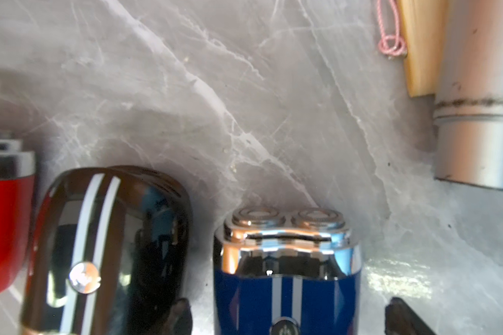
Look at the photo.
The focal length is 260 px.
sideways and vertical correction to aim the gripper at the blue shaver @ x=286, y=257?
0.1 inches left / 0.9 inches up
Find the depth of the blue shaver @ x=286, y=257.
about 3.4 inches
